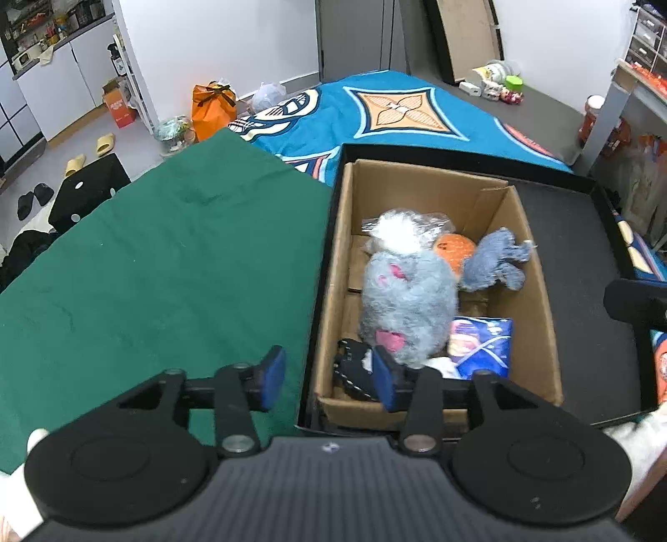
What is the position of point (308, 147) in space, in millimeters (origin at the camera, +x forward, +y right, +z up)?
(421, -29, 189)

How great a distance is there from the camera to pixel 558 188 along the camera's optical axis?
13.95 inches

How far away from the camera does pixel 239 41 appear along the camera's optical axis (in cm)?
103.0

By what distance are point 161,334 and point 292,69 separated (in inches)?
59.90

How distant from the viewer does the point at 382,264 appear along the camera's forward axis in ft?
0.759

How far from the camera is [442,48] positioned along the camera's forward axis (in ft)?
1.825

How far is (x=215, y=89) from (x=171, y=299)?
3.587ft

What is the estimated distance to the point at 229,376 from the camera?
9.0 centimetres

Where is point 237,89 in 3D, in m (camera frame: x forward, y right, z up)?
(1.199, -0.422, 0.876)

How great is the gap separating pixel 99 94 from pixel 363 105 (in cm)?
225.2

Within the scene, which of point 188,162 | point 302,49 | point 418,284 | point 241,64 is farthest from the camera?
point 302,49

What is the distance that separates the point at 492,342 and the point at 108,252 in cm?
45.2

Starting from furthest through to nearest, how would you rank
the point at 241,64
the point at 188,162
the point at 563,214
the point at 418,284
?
the point at 241,64 > the point at 188,162 > the point at 563,214 > the point at 418,284

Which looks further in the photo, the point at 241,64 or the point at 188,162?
the point at 241,64

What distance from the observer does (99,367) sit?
0.261 metres

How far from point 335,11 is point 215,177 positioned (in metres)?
1.300

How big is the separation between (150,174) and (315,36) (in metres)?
1.373

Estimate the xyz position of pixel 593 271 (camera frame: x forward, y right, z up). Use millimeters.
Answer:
(286, 334, 8)

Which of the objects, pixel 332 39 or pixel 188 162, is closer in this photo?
pixel 188 162

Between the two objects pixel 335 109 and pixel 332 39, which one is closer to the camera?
pixel 335 109

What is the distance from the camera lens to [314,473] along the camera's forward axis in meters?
0.050

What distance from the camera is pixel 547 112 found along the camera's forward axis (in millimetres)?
565

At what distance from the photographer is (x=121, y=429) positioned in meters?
0.054
